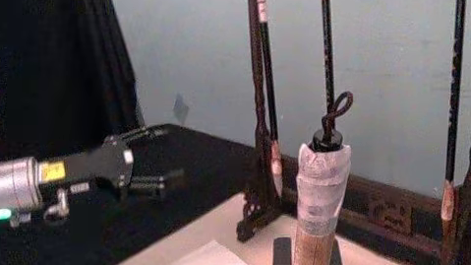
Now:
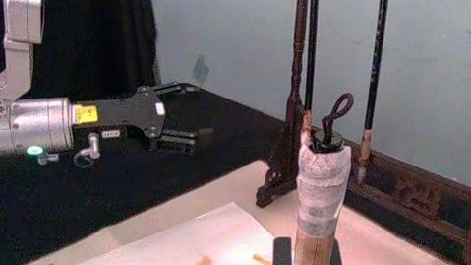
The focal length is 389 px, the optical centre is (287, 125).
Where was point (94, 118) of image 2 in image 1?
[62, 174]
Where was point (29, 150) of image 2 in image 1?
out of view
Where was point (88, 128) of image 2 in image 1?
[55, 185]
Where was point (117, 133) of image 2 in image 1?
[86, 186]
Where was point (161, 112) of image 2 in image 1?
[129, 160]
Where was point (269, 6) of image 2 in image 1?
[236, 40]
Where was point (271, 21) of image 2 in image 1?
[240, 54]
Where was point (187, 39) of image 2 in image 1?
[164, 81]
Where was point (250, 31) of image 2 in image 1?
[221, 65]
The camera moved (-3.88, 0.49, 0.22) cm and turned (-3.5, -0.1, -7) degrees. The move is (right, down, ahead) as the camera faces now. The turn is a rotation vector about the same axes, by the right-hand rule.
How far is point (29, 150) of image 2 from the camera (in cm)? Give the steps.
Same point in image 1: out of view, so can't triangulate
Depth by eye ≈ 39.1 cm
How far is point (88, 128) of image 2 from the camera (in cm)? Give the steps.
Same point in image 1: (55, 185)
Lens distortion: small
Corrected for the turn = (55, 185) rotated by (3.5, 0.1, 7) degrees = (53, 132)
Disparity in x = 53 - 88 = -35 px
Pixels from centre = 53 - 287 = -234 px
Depth = (focal length · move right - pixels from centre · move ahead) / disparity = (389 · (-3.88) - (-234) · 0.22) / (-35) = (-1509.32 - (-51.48)) / (-35) = -1457.84 / (-35) = 41.7 cm
